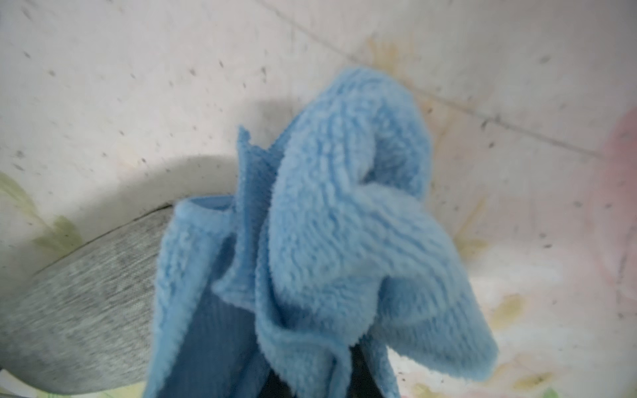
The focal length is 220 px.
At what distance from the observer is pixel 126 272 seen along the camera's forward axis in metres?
0.10

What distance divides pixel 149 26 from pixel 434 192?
115mm

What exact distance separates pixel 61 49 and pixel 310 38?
0.09 meters

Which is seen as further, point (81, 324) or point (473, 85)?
point (81, 324)

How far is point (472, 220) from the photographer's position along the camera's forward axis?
0.296 ft

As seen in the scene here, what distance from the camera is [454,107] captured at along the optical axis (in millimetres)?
74

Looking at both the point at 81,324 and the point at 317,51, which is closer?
the point at 317,51

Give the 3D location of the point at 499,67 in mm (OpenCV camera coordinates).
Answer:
(56, -37, 68)

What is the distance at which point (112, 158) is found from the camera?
96 millimetres

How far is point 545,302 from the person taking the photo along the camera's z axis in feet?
0.34

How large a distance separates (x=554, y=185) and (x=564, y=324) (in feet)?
0.25

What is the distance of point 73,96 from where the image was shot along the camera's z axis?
0.09 metres

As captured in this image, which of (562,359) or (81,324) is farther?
(562,359)

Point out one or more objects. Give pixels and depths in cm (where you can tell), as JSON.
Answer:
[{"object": "fluffy blue cloth", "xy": [344, 223]}, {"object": "case", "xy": [79, 310], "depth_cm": 9.6}]

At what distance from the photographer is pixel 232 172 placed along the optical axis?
9.2cm

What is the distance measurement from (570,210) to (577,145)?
0.02 m

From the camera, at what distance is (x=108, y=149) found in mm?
95

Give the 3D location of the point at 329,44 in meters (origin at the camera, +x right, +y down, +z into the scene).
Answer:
(0.005, -0.045, 0.070)
